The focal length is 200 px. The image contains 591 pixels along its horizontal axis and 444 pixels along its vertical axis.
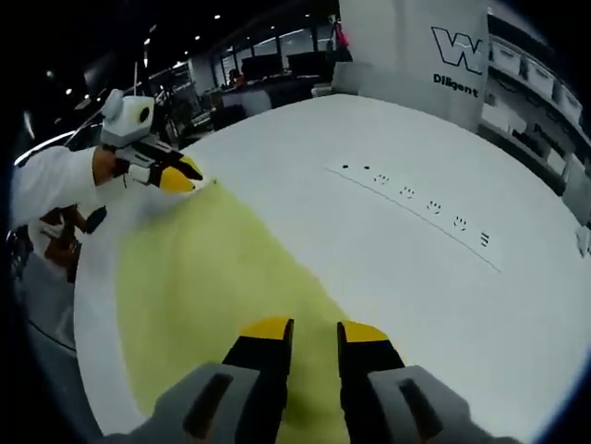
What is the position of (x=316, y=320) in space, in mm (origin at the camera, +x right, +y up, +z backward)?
(8, -69, -140)

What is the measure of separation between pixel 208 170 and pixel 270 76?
9.373ft

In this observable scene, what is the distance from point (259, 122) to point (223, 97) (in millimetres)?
2398

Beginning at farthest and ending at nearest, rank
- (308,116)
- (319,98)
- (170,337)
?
1. (319,98)
2. (308,116)
3. (170,337)

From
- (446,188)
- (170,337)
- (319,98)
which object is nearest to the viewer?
(170,337)

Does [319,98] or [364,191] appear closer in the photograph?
[364,191]

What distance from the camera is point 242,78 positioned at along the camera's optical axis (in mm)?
1996

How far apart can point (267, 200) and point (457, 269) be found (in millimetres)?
239

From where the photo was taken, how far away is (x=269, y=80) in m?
1.938

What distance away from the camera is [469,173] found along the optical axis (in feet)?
0.863

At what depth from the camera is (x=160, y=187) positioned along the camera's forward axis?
0.192 m

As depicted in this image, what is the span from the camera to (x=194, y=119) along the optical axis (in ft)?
10.445

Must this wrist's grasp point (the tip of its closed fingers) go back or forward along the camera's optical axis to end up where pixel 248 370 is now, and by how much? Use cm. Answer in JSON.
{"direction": "back", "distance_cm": 6.8}

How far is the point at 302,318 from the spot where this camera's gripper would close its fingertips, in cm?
2.4

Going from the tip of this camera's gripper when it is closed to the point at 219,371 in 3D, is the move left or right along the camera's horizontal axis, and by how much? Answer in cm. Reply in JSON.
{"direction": "left", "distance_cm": 4.4}

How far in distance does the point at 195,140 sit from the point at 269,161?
371.4 centimetres

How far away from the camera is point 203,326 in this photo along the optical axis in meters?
0.139

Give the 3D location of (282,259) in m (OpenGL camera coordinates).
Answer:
(-0.023, -0.026, -0.182)

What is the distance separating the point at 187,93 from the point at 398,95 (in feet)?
14.850

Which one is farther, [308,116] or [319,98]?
[319,98]

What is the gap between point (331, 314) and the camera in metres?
0.143

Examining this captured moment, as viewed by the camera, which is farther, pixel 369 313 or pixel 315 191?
pixel 315 191

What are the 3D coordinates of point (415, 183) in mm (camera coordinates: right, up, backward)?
(158, 70, -246)

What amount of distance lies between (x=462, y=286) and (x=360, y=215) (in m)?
0.137

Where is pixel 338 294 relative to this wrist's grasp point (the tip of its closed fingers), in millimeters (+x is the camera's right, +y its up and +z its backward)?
(15, 3, -28)

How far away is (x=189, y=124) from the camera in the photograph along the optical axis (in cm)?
320.8

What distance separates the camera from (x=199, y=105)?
3.249 metres
